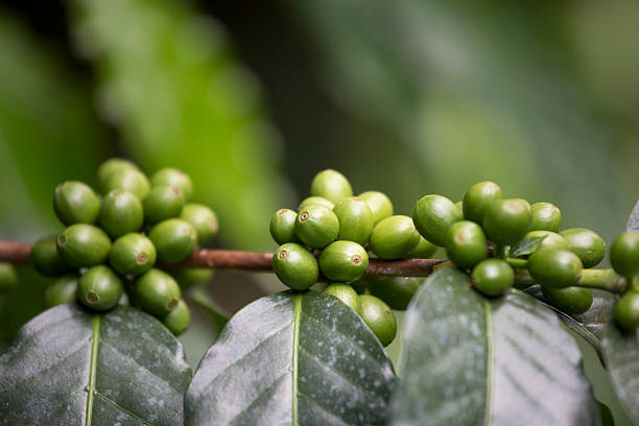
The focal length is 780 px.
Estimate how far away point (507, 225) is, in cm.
18.9
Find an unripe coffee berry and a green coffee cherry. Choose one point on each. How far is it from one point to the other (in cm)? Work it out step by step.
Unripe coffee berry: at (394, 237), depth ≈ 21.1 cm
Green coffee cherry: at (394, 289), depth ≈ 22.1 cm
Gap in the image plane ≈ 1.5 cm
Depth gap = 22.1 − 21.1 = 1.0 cm
Straight-line distance = √(gap in the image plane² + depth gap²) = √(1.5² + 1.0²) = 1.8 cm
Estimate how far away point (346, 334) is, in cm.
19.4
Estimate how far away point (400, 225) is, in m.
0.211
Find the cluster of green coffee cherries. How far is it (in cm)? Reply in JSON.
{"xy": [125, 242], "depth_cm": 22.4}
